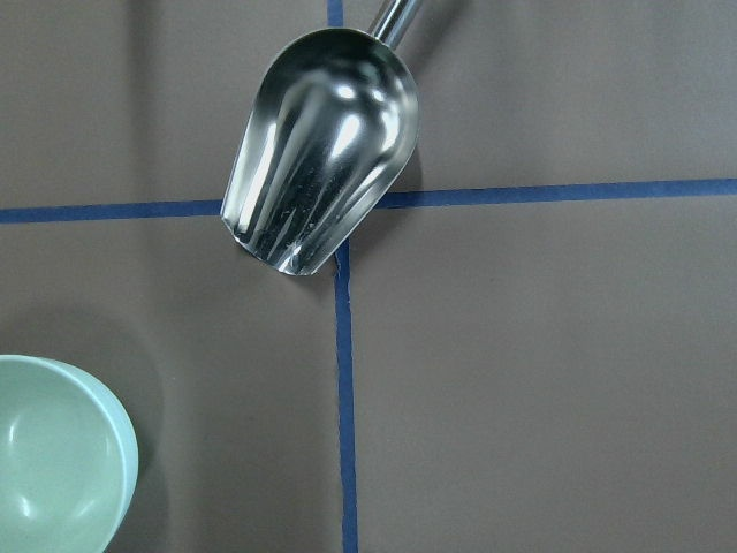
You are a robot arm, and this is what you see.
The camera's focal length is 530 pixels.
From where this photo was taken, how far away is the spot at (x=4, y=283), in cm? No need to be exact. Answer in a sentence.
Measured from the camera, the spot at (x=4, y=283) is 36 centimetres away.
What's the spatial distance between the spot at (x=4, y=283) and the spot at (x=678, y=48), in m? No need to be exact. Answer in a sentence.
A straight line from the spot at (x=4, y=283) to the spot at (x=678, y=48) would be 0.47 metres long.
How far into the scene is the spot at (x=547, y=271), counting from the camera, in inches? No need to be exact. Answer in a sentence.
Along the camera's viewing axis, the spot at (x=547, y=271) is 13 inches out.
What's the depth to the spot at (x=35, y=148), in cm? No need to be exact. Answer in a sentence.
The spot at (x=35, y=148) is at a depth of 36 centimetres.
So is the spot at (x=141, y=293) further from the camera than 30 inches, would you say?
No
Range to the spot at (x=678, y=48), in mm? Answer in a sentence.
In camera coordinates, the spot at (x=678, y=48) has a depth of 337 millimetres.
